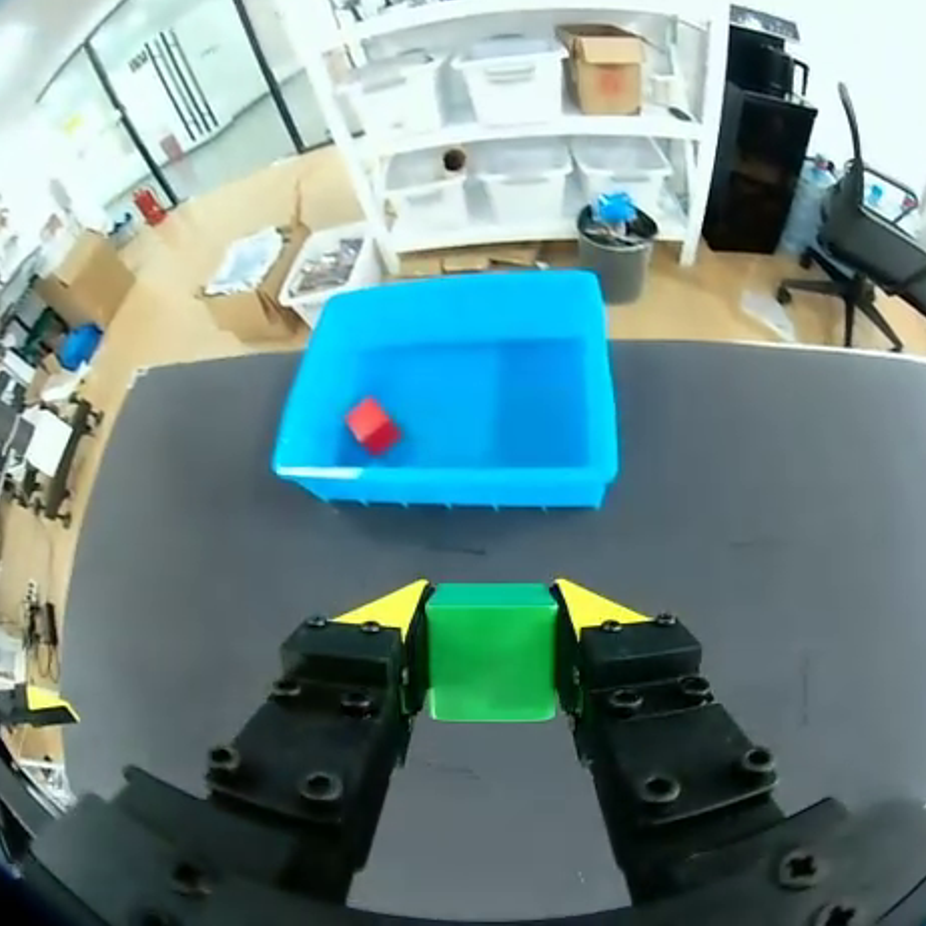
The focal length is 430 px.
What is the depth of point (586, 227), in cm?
118.1
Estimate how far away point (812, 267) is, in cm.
133.6
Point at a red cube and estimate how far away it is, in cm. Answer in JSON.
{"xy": [371, 425], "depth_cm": 30.9}
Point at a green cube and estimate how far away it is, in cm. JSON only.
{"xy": [490, 654], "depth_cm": 9.1}
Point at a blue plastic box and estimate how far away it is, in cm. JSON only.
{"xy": [443, 480], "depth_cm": 24.3}
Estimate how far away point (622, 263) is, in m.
1.165
